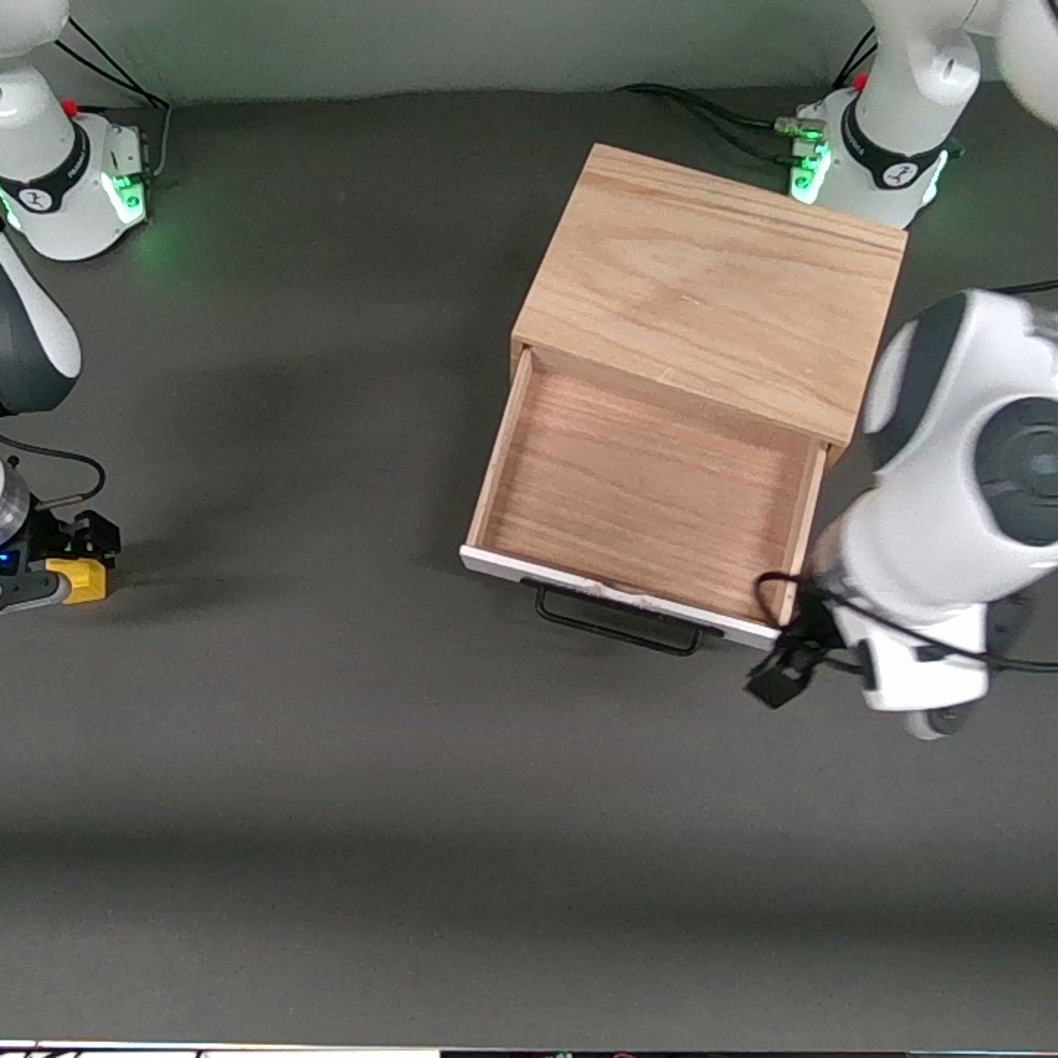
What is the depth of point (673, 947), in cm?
95.1
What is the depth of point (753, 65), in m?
1.309
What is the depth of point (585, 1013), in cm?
93.2
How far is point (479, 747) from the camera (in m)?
1.027
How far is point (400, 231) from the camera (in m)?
1.252
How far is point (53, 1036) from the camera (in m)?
0.941
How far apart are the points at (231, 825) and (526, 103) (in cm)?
100.5
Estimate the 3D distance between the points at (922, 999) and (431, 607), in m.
0.620
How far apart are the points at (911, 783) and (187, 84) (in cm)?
127.3
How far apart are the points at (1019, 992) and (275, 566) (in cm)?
87.0
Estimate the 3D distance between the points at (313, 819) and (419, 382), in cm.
52.7
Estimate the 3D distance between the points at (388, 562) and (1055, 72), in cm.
75.7
